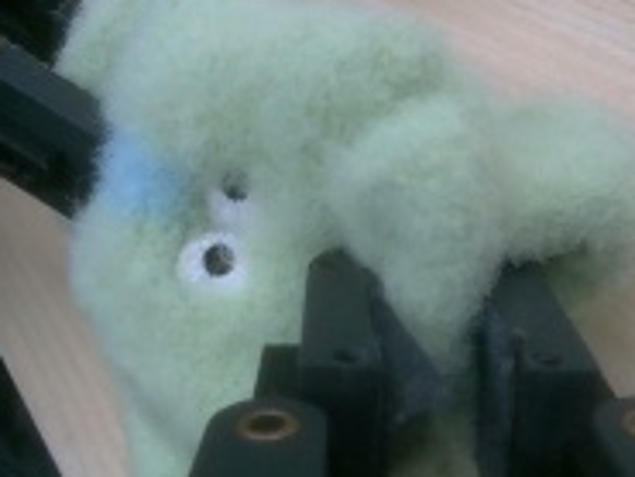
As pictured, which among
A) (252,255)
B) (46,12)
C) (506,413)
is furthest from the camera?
(46,12)

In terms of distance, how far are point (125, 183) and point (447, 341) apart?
0.052 metres

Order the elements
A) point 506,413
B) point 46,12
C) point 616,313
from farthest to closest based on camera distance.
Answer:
point 46,12
point 616,313
point 506,413

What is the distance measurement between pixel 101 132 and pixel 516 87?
0.284ft

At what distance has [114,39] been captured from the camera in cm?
13.3

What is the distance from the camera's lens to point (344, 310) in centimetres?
8.2

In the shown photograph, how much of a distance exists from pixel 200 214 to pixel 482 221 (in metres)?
0.039

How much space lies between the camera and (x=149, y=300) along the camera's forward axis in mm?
104

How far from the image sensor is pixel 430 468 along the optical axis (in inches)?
3.63

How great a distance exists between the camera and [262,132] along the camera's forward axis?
0.095 meters

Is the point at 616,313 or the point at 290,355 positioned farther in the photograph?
the point at 616,313

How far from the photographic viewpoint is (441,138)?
0.277 feet

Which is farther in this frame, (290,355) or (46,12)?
(46,12)

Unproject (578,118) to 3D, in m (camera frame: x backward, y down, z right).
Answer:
(-0.095, -0.015, 0.034)

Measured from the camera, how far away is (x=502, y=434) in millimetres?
74

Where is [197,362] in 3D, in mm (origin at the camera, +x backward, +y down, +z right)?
(-102, 17, -16)

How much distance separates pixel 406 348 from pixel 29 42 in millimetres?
134

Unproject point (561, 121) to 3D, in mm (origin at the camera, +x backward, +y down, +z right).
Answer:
(-95, -15, 31)

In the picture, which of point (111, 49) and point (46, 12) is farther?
point (46, 12)

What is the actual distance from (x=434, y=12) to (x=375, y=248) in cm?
10.6

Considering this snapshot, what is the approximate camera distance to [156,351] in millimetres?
105

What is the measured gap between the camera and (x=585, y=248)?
0.305 feet
